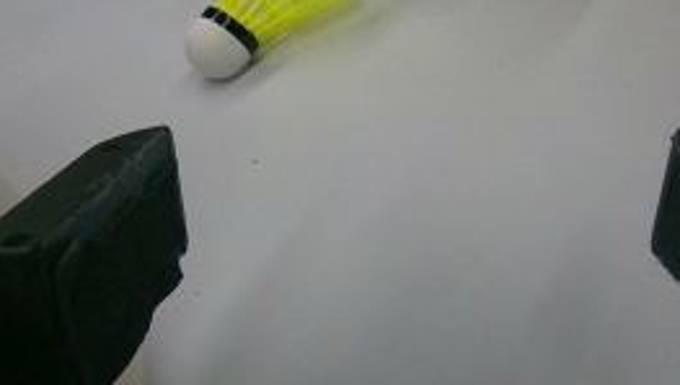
does the spot at (241, 179) sit closer to the lens than the spot at (552, 218) does Answer: No
Find the distance between the spot at (637, 99) and the camera. Answer: Measured from the camera, the spot at (637, 99) is 18.4 cm away.
The spot at (306, 6) is how far from the camera? Answer: From where the picture was taken, the spot at (306, 6) is about 24.6 cm away.
What's the distance between the spot at (241, 179) and the spot at (637, 99)? Answer: In the real scene, the spot at (241, 179) and the spot at (637, 99) are separated by 14.0 cm, point to point.
Estimate depth: the spot at (208, 166). Answer: Measured from the camera, the spot at (208, 166) is 21.2 cm away.
Distance of the spot at (40, 179) from the lens? Answer: The estimated depth of the spot at (40, 179) from the camera is 22.8 cm.
What distance is the spot at (270, 143) from the camera at? Answer: The camera sees the spot at (270, 143) at a depth of 21.3 cm.
Between the spot at (552, 218) and the spot at (208, 166), how far is it? Answer: The real-world distance between the spot at (208, 166) and the spot at (552, 218) is approximately 12.3 cm.
